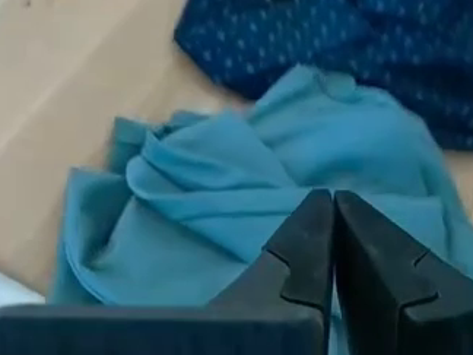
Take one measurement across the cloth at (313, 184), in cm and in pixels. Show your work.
Real span ≈ 26.4 cm
Edges: (68, 190), (452, 181)
Apparent span = √((452 - 68)² + (190 - 181)²) = 384 px
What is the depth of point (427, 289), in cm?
6.2
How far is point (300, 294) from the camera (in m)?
0.061
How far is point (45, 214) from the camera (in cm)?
28.9
